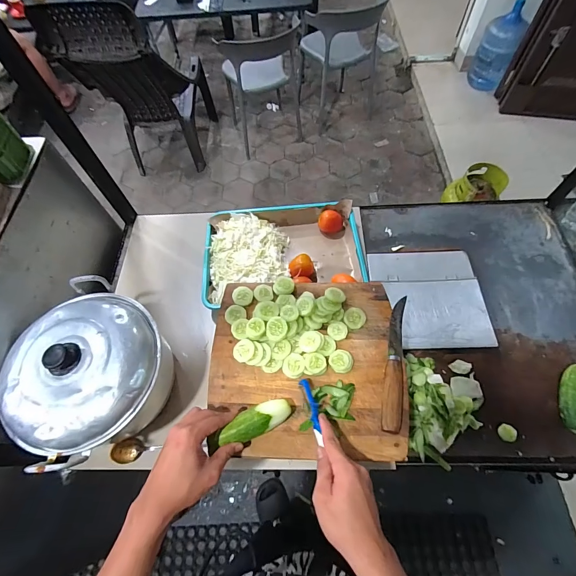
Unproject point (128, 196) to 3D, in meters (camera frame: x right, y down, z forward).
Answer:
(-1.112, -0.640, 2.227)

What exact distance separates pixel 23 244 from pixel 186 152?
78.64 inches

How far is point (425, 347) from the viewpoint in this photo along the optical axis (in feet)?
2.145

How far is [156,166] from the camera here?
2.316 metres

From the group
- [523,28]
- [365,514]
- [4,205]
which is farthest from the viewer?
[523,28]

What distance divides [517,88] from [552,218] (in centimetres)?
188.2

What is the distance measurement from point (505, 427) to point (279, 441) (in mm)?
429

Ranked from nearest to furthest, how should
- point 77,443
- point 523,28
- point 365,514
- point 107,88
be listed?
point 365,514 → point 77,443 → point 107,88 → point 523,28

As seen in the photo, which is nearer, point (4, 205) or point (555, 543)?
point (4, 205)

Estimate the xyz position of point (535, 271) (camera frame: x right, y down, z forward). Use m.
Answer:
(0.569, -0.038, 0.741)

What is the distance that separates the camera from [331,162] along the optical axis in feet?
7.287

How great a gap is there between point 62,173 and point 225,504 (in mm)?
1263

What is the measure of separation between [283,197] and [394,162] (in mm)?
789

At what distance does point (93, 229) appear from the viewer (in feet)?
2.472

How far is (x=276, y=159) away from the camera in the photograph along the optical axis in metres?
2.273

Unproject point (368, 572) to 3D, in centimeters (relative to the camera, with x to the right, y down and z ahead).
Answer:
(8.3, 29.6, 33.5)

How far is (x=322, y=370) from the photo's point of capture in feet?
1.633

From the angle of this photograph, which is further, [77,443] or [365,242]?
[365,242]

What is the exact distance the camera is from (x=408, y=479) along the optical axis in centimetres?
125.3

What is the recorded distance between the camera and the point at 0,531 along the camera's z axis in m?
0.550

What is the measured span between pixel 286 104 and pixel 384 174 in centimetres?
98.1

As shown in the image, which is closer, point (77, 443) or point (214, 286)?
point (77, 443)

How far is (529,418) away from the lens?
592mm
